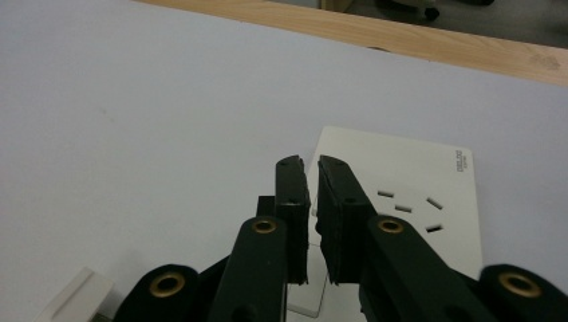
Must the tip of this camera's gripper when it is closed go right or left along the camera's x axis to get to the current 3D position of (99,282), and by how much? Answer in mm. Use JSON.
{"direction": "left", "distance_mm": 93}

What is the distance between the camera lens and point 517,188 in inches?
6.65

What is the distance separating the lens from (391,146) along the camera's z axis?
6.51 inches

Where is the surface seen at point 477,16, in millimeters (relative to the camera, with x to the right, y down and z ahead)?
(984, -729, 1464)

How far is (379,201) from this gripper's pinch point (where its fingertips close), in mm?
52

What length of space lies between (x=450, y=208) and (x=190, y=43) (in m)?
0.284

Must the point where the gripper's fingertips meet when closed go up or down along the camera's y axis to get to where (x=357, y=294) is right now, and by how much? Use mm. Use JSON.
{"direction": "down", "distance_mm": 48}

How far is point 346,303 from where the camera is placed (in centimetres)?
11.7

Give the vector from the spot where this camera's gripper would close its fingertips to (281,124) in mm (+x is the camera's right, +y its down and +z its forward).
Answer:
(-10, -34, 106)

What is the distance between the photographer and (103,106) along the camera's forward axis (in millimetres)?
251

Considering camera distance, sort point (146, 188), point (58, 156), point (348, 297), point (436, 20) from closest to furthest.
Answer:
point (348, 297), point (146, 188), point (58, 156), point (436, 20)

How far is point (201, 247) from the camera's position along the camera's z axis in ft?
0.533

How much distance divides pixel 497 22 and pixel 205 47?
1686 millimetres

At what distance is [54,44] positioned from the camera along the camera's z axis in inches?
13.02

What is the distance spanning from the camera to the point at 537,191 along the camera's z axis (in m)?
0.167

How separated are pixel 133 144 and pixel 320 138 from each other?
0.142 meters

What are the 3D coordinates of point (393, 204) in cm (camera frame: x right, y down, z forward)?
(5.4, 2.1, 14.2)

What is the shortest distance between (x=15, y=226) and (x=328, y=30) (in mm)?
331

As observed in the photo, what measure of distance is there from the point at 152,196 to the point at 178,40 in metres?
0.197

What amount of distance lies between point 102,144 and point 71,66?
139 millimetres

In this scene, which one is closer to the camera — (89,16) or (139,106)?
(139,106)

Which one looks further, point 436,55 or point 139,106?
point 436,55

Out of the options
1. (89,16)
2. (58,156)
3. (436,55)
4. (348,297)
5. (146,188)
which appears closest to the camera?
(348,297)

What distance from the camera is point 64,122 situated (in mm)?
242

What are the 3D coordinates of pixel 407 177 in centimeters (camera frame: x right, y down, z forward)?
(6.5, 0.9, 15.2)

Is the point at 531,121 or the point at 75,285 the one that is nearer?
the point at 75,285

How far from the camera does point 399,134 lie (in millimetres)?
202
